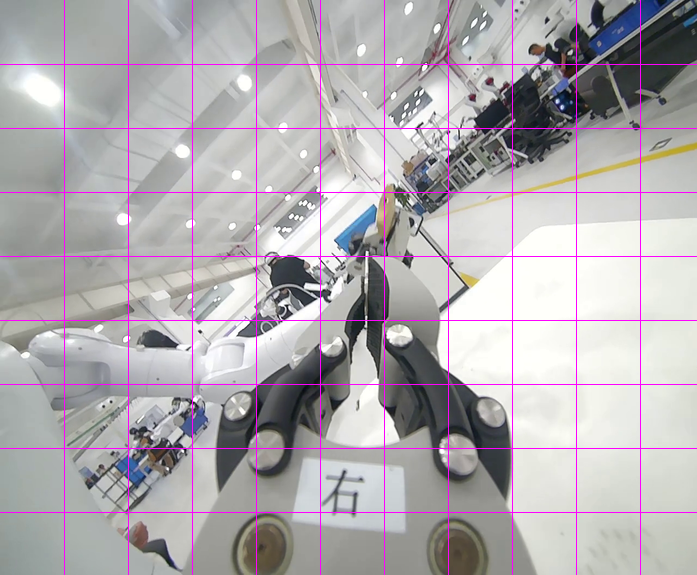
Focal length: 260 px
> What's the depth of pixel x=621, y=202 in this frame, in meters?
Approximately 1.64 m.
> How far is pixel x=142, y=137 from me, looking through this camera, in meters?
Approximately 3.37 m.
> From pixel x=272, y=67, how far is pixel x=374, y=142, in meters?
Approximately 2.63 m.
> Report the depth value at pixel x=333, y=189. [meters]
Approximately 7.00 m.
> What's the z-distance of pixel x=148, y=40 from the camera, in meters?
Approximately 2.53 m.
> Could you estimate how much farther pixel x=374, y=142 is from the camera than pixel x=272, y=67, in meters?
Approximately 1.74 m.
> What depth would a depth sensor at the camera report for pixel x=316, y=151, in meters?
Approximately 6.60 m.
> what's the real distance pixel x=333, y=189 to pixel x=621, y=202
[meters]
Approximately 6.07 m.
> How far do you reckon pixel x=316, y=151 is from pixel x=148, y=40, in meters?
Approximately 4.32 m.
